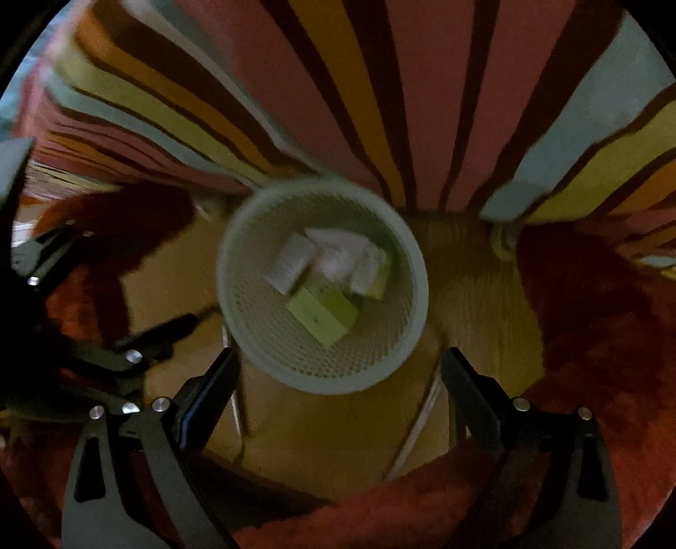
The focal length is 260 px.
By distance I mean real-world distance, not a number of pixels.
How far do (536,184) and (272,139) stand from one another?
0.609 ft

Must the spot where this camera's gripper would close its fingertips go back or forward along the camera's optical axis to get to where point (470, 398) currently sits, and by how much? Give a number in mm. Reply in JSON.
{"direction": "back", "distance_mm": 50}

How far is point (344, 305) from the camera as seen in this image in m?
0.370

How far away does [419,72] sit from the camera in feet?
0.241

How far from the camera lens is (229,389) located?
0.096m

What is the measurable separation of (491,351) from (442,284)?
180mm

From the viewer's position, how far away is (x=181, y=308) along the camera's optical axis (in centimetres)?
64.8

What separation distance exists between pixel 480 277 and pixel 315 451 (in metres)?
0.612

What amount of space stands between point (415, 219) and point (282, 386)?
0.488 m

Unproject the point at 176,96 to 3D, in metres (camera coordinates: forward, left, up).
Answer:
(0.097, 0.093, 0.104)

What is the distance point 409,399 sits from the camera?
1.684 ft

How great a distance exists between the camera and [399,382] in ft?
1.681

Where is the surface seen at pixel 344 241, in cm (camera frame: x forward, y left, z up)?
(37.3, -0.4, 5.4)

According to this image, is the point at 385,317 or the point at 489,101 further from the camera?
the point at 385,317

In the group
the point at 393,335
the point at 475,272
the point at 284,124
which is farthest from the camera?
the point at 475,272

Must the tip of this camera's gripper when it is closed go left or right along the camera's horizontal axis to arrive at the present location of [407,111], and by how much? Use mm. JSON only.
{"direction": "right", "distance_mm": 31}

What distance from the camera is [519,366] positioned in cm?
43.8

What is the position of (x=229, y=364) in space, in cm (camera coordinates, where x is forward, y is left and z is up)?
(9.9, 4.8, -3.6)

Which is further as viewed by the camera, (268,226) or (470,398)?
(268,226)

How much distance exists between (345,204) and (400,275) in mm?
120

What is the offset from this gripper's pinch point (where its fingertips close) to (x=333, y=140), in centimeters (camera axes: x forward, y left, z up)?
(2.0, 0.6, 12.5)

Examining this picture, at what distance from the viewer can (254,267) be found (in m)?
0.348

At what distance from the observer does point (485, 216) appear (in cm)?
23.9

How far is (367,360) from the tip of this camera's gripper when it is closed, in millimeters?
181

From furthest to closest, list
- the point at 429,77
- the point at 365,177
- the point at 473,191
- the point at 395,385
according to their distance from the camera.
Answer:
the point at 395,385
the point at 365,177
the point at 473,191
the point at 429,77

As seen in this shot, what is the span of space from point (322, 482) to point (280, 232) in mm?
758

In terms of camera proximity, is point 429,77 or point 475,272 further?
point 475,272
